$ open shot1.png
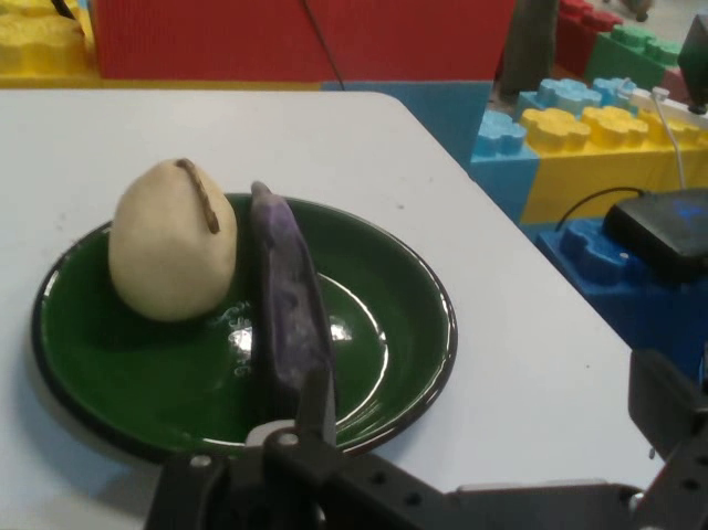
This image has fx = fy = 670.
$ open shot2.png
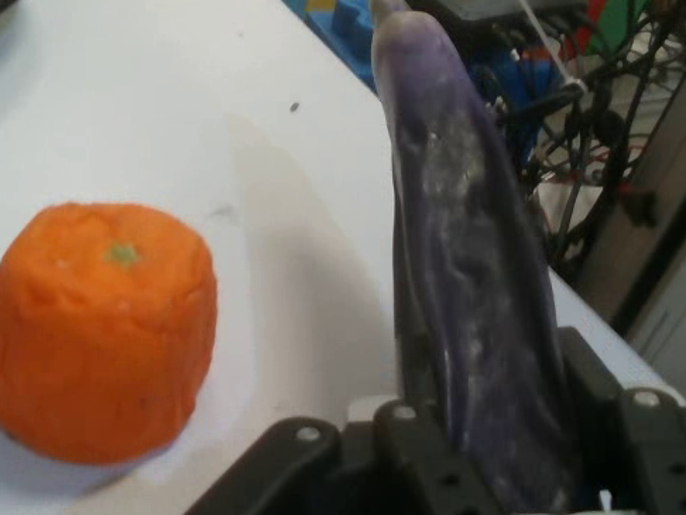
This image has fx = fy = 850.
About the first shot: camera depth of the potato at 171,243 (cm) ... 34.3
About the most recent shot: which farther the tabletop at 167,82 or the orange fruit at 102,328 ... tabletop
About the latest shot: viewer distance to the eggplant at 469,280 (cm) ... 17.0
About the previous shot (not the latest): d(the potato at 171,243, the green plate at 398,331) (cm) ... 14.1
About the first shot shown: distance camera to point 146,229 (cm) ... 34.2
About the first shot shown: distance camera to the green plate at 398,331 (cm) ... 39.7
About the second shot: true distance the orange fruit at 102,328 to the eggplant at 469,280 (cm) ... 8.8
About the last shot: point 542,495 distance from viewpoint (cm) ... 15.4
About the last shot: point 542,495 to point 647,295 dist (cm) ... 45.0
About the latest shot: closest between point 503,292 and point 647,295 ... point 503,292
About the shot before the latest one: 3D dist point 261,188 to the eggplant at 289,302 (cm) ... 11.5
